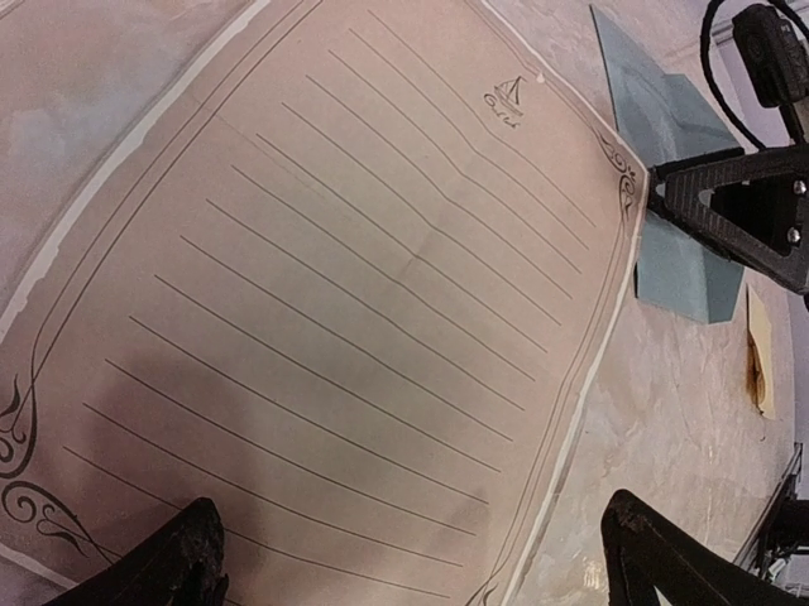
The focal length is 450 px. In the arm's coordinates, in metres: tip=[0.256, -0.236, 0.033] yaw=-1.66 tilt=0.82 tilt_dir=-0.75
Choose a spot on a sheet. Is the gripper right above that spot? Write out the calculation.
Sheet: pixel (321, 306)
Spot straight below the gripper: (358, 499)
Offset right in the image ~ -0.010 m
Offset up in the image ~ 0.054 m
Image right, in the arm's axes = (cos(yaw), sin(yaw)) = (cos(-1.66), sin(-1.66)) = (-0.089, -0.996)
Image up, in the arm's axes = (-sin(yaw), cos(yaw)) = (0.996, -0.089)
Move = offset right * image right + offset up * image up = -0.010 * (-0.089, -0.996) + 0.054 * (0.996, -0.089) = (0.055, 0.005) m
Target = tip + move = (0.256, -0.236) + (0.055, 0.005) = (0.311, -0.231) m
Distance to move = sqrt(0.055**2 + 0.005**2) = 0.055 m
Lined up (within 0.02 m)? 0.055 >= 0.02, so no
